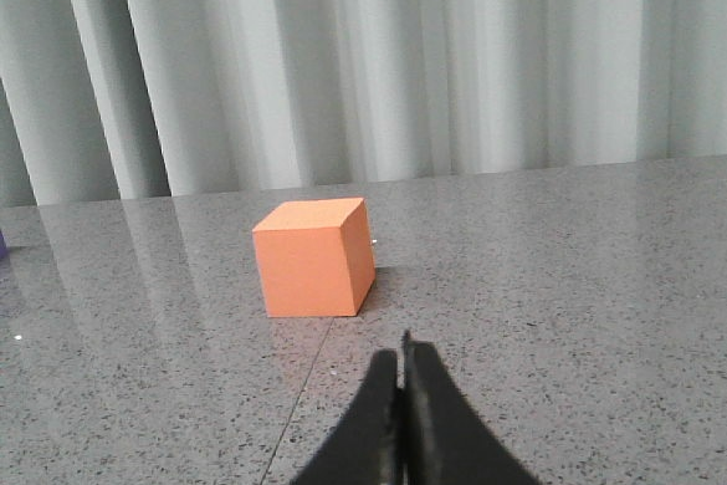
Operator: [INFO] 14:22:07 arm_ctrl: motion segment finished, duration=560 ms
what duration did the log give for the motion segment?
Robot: The log gives a duration of 560 ms.
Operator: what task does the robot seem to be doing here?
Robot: It looks like the gripper is approaching a block, probably to pick it up.
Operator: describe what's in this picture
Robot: An orange block sits on a speckled grey surface in front of a pale, curtain-like backdrop, with dark gripper tips at the bottom and a bit of something purple at the left edge.
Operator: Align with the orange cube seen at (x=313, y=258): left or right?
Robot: left
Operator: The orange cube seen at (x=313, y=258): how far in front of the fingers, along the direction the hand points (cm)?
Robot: 25.5
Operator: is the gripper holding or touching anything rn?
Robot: Nothing, it's empty
